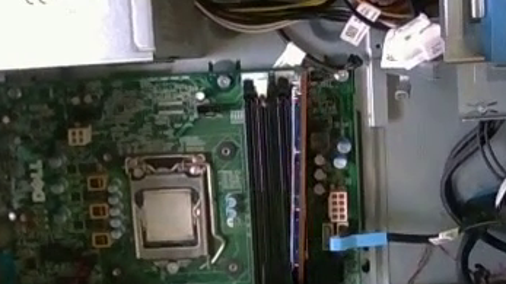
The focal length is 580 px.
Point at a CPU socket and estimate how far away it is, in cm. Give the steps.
Position in the image: (169, 185)
Edge pixels: (168, 155), (181, 258)
Apparent size = √((181 − 168)² + (258 − 155)²) = 104 px
True size ≈ 6.5 cm
Depth = focal length × true size / apparent size = 580 × 6.5 / 104 = 36.2 cm
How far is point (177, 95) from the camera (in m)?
0.358
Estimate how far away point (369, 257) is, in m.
0.374
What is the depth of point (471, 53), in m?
0.208
